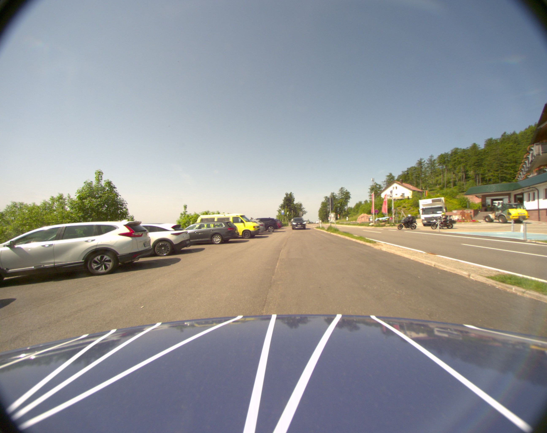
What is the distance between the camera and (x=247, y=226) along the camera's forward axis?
14527mm

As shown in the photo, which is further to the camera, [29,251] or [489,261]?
[489,261]

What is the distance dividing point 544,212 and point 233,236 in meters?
36.7

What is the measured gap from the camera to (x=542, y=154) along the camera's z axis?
76.6 feet

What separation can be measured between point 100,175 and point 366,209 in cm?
5962

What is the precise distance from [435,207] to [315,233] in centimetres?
1814

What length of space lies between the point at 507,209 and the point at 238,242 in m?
31.7

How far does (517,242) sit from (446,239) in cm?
317

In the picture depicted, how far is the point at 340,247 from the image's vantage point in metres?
9.96

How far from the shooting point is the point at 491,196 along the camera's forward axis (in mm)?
32574

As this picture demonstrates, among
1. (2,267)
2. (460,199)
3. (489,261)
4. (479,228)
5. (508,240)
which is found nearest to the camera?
(2,267)

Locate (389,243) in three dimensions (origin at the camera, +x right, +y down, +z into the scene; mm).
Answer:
(6532, 1431, 10916)

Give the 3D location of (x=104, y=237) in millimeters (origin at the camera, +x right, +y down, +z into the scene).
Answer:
(-5240, 595, 5920)

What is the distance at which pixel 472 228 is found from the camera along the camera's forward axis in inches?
810

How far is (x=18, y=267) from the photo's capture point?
17.2 ft

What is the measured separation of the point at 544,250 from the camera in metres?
8.48

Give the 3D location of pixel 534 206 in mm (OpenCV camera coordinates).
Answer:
(33477, -1629, 24710)

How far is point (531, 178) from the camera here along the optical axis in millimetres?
24752

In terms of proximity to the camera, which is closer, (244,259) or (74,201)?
(244,259)

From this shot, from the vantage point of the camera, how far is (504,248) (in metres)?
9.03

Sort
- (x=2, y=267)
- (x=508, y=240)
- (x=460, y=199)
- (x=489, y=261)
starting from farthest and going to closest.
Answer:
(x=460, y=199), (x=508, y=240), (x=489, y=261), (x=2, y=267)

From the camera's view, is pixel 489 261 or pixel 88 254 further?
pixel 489 261

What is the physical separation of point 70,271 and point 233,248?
6293mm
